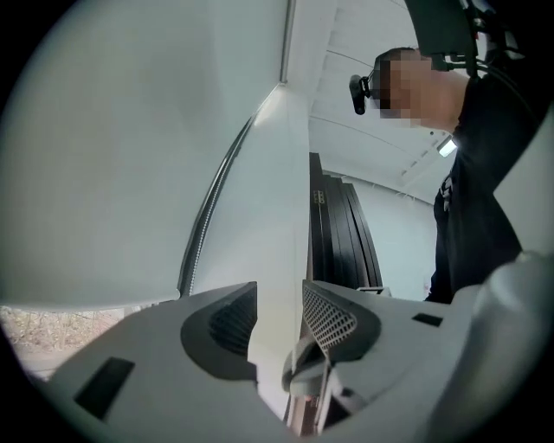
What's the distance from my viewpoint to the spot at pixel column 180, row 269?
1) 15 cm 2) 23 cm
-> 2
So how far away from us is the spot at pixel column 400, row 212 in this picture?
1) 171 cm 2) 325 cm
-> 1
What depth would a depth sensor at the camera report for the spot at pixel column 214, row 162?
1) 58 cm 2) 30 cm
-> 2
